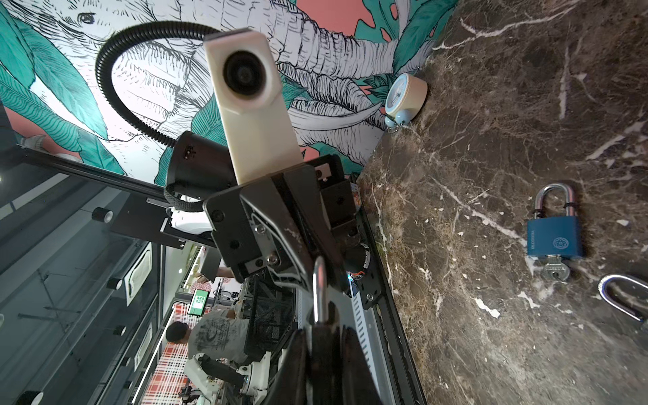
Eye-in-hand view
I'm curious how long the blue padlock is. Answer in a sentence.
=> I'd guess 7.1 cm.
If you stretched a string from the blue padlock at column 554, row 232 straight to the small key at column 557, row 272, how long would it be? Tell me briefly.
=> Best guess: 3.4 cm.
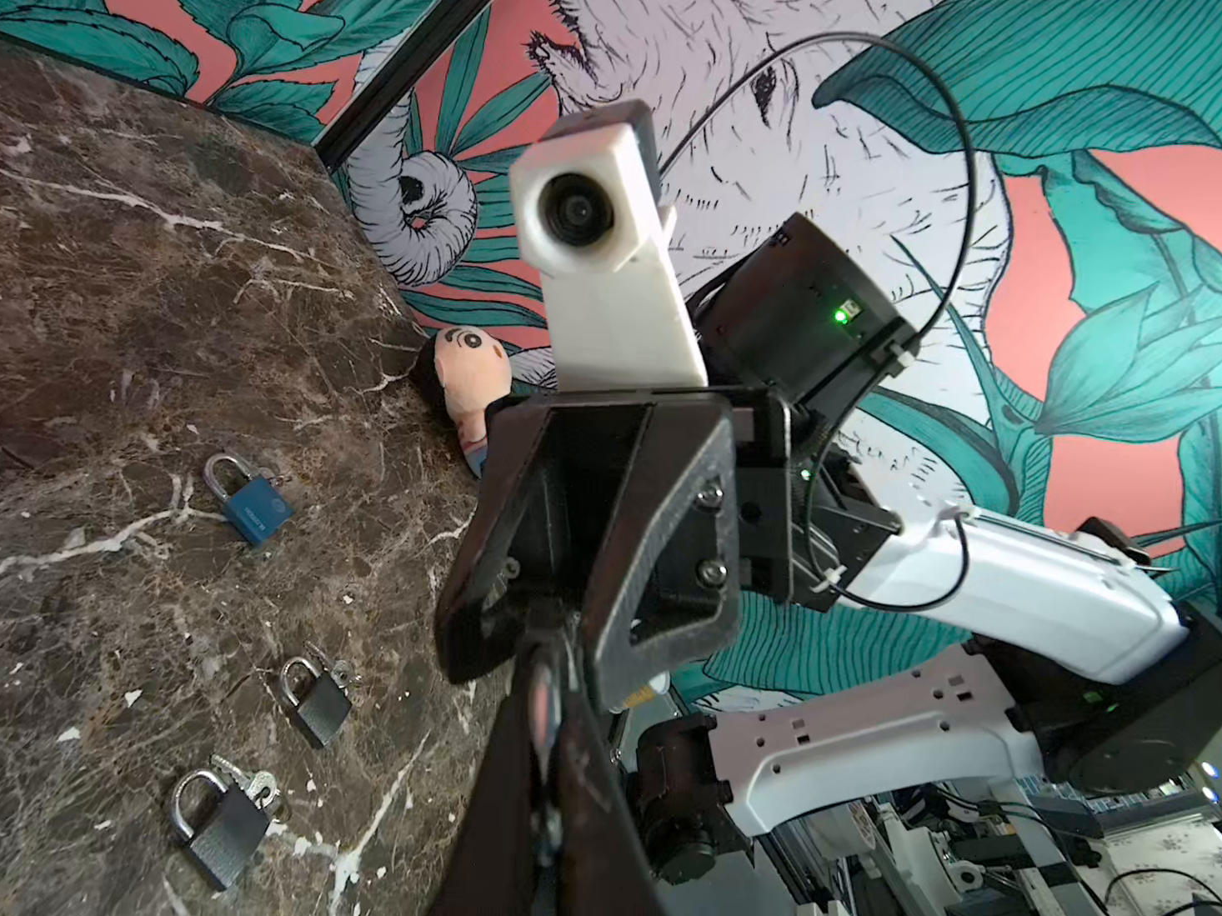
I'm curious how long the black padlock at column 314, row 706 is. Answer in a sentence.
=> I'd guess 5.2 cm.
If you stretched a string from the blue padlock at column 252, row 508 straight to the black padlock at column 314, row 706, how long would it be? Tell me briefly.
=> Best guess: 12.6 cm.
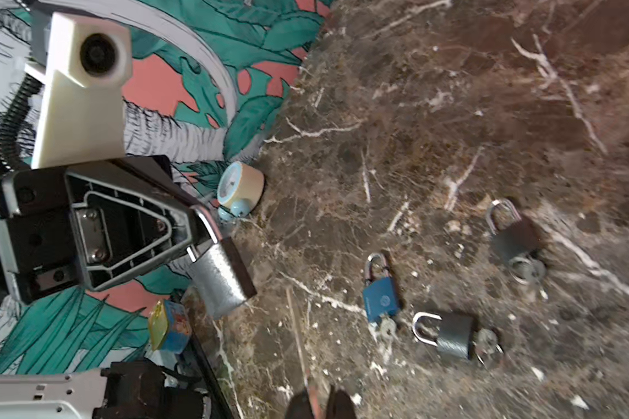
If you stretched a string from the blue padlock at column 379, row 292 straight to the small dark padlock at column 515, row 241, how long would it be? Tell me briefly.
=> Best guess: 13.8 cm.
